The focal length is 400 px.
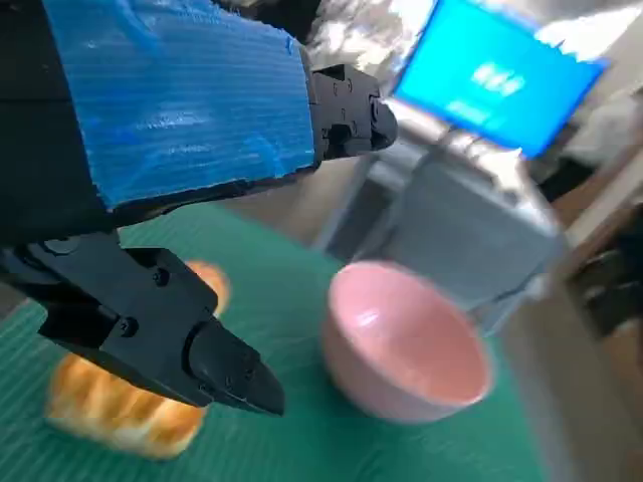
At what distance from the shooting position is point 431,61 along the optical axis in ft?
3.800

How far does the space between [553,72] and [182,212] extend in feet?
3.850

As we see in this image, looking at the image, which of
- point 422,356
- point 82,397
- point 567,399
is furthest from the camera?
point 567,399

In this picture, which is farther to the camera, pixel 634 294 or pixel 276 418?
pixel 634 294

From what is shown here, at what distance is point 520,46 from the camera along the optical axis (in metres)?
1.125

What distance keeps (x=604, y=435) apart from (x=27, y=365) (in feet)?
7.323

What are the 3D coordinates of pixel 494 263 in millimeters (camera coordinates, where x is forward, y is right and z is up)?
(1134, 504, -58)

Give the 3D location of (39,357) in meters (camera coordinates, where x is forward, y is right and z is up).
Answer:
(0.313, -0.225, -0.092)

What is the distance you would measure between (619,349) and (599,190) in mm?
1467

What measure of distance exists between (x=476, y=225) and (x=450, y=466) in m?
0.807

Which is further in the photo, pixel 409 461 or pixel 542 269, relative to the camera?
pixel 542 269

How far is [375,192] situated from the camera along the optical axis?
1.457 metres

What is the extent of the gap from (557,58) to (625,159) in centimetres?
253.6

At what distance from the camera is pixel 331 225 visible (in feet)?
5.228

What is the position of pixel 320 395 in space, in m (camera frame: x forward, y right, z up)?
(0.408, 0.001, -0.157)

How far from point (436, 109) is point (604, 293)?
2.221m

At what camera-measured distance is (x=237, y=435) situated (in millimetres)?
336

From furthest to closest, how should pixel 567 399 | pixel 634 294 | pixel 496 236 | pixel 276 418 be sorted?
pixel 634 294, pixel 567 399, pixel 496 236, pixel 276 418

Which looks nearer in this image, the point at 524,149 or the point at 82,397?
the point at 82,397

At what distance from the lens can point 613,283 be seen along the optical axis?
8.543 feet

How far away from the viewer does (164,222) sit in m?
0.513

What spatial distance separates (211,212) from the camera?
1.890 feet

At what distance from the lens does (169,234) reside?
0.497 meters
